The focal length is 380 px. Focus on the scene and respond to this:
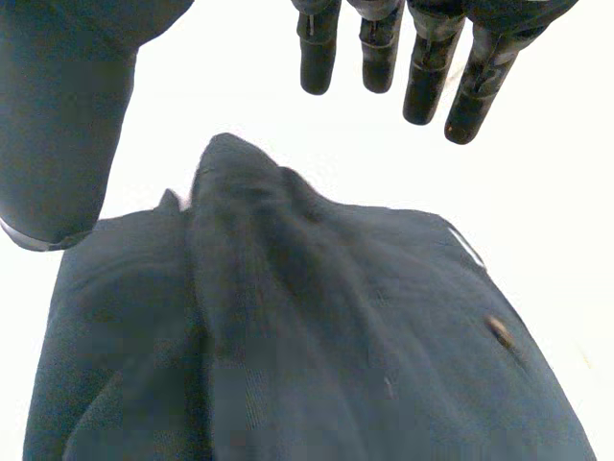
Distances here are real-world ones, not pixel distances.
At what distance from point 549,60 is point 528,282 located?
1.354 feet

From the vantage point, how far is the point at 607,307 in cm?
52.7

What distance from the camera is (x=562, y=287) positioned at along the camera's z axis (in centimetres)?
57.6

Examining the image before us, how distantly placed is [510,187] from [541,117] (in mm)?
134

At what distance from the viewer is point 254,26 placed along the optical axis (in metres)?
0.476

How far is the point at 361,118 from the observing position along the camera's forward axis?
551 mm

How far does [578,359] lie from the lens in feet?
1.695

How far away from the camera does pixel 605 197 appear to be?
56.2cm

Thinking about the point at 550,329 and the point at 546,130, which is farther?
the point at 546,130

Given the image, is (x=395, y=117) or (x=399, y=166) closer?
(x=399, y=166)

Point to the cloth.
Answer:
[317, 346]

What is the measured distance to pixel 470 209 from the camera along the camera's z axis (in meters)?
0.633

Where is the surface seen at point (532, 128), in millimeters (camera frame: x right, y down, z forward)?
(413, -179, 676)

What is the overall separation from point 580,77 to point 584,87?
0.89 inches

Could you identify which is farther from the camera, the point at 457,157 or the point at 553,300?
the point at 457,157

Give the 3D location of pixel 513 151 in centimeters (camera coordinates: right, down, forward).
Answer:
(38.7, -14.0, 69.2)

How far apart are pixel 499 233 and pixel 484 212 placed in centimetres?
4.6

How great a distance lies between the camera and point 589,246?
1.844 ft
